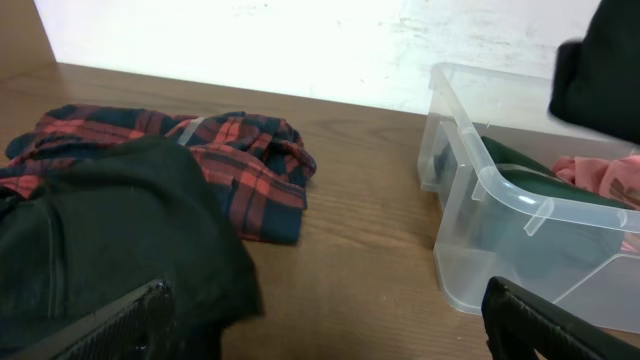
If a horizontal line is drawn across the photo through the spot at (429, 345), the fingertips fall above it.
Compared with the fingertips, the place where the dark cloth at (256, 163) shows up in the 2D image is higher.
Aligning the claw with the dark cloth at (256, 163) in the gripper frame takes 0.063 m to the left and 0.050 m down.
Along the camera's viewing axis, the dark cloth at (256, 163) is 0.311 m out.
